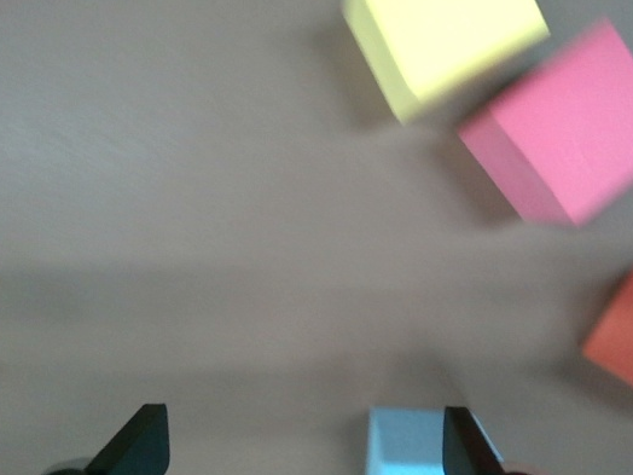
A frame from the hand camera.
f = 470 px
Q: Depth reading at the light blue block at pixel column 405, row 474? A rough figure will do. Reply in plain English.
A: The light blue block at pixel column 405, row 474 sits about 8 in away.
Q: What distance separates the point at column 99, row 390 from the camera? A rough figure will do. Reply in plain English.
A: I'd say 11 in.
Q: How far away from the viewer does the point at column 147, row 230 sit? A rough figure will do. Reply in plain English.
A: I'd estimate 10 in.
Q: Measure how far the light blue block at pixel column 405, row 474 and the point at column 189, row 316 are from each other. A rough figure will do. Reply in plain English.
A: My estimate is 6 in.
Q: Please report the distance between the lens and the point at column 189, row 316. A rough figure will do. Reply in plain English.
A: 11 in from the camera.
